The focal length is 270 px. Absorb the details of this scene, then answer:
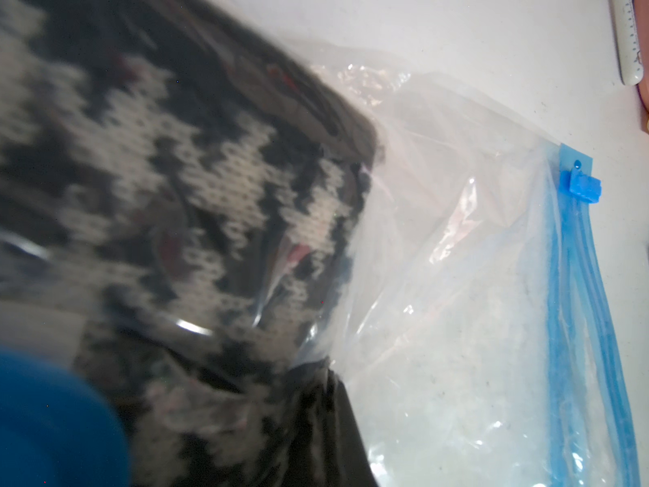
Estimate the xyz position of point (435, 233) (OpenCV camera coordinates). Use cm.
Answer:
(5.0, -0.5, 12.4)

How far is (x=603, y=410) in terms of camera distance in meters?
0.17

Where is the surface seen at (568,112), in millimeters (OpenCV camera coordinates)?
(168, -85, 186)

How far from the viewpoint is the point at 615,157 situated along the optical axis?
21.2 centimetres

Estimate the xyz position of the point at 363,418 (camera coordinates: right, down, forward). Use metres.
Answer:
(0.015, 0.062, 0.105)

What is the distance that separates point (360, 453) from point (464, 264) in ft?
0.31

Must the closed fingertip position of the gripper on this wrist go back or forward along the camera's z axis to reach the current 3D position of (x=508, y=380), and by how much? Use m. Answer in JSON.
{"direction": "forward", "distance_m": 0.042}

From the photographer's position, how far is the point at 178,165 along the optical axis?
5.7cm

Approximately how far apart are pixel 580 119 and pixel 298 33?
21.4 cm

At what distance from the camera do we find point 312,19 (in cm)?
10.4

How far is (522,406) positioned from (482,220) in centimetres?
9.2

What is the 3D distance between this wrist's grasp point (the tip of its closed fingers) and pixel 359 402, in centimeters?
1.8

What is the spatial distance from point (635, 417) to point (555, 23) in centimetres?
26.3

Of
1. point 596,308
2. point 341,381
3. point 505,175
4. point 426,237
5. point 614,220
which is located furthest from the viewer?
point 614,220

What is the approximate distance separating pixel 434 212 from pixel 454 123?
46 mm

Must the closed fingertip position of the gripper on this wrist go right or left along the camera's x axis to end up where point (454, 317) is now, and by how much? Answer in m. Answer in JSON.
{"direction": "right", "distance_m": 0.059}

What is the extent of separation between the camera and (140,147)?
5.4cm

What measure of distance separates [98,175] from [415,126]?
117mm

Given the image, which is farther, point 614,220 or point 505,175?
point 614,220

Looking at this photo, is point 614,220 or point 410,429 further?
point 614,220

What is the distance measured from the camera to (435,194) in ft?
0.41

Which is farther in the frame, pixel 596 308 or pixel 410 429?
pixel 596 308

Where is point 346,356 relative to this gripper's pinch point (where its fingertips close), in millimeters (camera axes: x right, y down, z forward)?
(8, -9, 8)

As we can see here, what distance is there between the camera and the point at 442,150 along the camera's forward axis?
0.13m

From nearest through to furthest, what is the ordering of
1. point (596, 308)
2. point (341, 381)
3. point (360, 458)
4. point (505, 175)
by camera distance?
point (360, 458) < point (341, 381) < point (505, 175) < point (596, 308)

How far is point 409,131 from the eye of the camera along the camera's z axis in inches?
4.78

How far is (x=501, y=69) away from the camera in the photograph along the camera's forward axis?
0.16 metres
